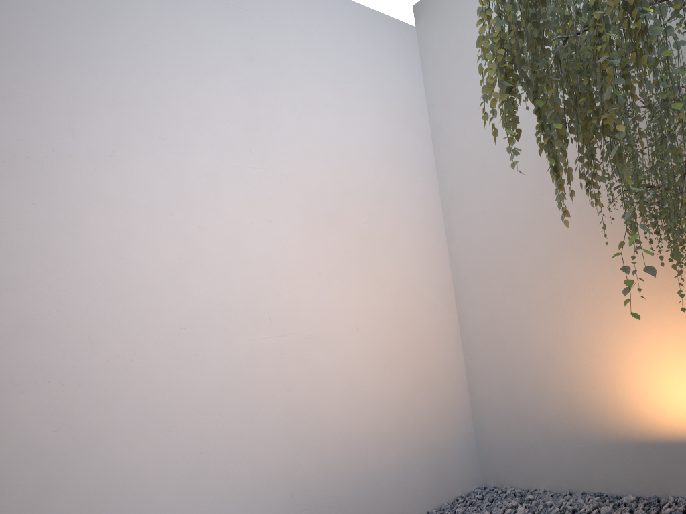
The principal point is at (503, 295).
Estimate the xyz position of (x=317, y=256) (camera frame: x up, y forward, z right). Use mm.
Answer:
(211, 3088, -1011)

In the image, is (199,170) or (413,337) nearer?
(199,170)

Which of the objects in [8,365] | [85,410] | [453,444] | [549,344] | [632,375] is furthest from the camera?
[453,444]

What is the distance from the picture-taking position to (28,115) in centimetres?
221

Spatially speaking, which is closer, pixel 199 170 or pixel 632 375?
pixel 199 170

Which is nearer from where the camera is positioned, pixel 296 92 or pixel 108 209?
pixel 108 209

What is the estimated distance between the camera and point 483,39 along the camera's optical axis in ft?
4.95

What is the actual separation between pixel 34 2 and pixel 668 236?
2.74 m

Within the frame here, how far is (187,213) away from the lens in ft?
8.54

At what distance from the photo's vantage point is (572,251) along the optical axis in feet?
10.6

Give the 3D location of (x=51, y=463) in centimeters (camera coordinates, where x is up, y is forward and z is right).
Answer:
(-63, 209, -166)

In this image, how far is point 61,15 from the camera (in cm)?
235

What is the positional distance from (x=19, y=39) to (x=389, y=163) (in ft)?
5.99

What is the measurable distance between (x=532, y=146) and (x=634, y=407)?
163 centimetres

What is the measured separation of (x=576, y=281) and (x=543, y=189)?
23.3 inches

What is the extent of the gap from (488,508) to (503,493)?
255 millimetres

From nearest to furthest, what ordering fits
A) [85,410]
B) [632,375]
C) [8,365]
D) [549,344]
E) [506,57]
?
[506,57] → [8,365] → [85,410] → [632,375] → [549,344]

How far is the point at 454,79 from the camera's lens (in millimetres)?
3765

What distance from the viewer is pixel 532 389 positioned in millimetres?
3456

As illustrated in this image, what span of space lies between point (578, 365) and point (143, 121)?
249 cm

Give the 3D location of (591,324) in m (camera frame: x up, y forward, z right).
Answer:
(-0.16, 3.17, 0.51)

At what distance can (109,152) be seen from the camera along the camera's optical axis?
94.5 inches

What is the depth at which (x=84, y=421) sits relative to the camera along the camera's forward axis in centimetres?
219
